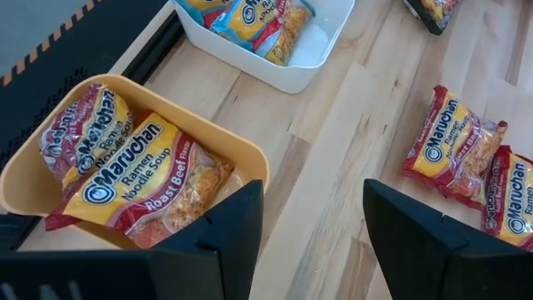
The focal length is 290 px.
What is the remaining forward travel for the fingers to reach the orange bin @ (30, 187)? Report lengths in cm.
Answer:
Roughly 13cm ahead of the tips.
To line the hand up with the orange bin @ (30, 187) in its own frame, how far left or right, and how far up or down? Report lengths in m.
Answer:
You'd move 0.24m to the left and 0.07m down.
